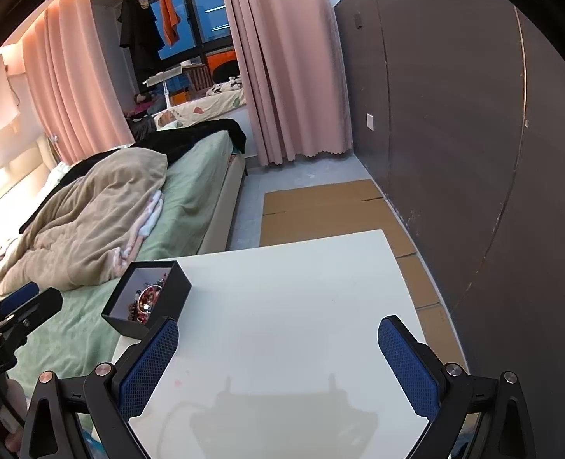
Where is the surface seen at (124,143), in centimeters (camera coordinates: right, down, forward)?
(-127.8, -73.5, 155.9)

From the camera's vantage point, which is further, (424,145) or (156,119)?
(156,119)

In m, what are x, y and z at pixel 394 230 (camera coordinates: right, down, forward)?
(0.517, -0.002, 1.020)

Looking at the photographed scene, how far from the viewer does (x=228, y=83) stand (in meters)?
1.499

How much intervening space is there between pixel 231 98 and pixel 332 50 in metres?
0.784

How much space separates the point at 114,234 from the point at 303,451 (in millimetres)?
593

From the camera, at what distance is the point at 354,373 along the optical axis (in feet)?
0.714

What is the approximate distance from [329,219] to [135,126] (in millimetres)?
1728

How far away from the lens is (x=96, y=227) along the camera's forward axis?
18.99 inches

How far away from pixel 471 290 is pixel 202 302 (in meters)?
0.704

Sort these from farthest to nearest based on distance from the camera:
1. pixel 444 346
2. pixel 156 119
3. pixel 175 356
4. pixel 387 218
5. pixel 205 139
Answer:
pixel 156 119 > pixel 205 139 > pixel 387 218 > pixel 444 346 > pixel 175 356

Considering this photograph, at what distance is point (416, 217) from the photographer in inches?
35.20

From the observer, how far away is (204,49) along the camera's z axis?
6.420 ft

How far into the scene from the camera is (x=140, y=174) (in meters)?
0.673

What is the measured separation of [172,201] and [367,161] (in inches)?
48.98

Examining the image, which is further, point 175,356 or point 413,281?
point 413,281

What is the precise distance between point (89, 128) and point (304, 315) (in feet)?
7.427

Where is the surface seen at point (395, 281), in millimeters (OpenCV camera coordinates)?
(155, 69, 298)

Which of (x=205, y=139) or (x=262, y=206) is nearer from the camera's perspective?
(x=205, y=139)

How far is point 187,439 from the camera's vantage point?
0.570 feet

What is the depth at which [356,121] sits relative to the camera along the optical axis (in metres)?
1.507

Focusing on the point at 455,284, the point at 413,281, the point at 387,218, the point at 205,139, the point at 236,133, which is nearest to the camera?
the point at 455,284

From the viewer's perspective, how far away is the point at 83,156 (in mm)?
1587
